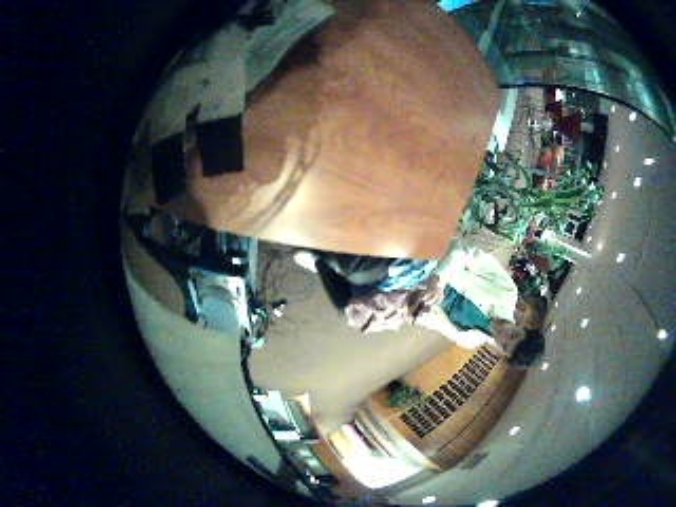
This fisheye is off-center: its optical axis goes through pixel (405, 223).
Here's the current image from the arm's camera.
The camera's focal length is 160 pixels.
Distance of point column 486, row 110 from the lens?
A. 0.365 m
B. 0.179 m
A
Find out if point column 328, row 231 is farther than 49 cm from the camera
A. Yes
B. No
B
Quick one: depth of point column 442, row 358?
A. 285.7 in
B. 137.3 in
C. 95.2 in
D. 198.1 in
B
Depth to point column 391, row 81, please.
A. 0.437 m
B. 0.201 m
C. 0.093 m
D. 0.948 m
B
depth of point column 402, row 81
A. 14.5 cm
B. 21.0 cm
B
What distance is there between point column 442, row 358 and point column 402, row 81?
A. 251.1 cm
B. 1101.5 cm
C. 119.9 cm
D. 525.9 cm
D
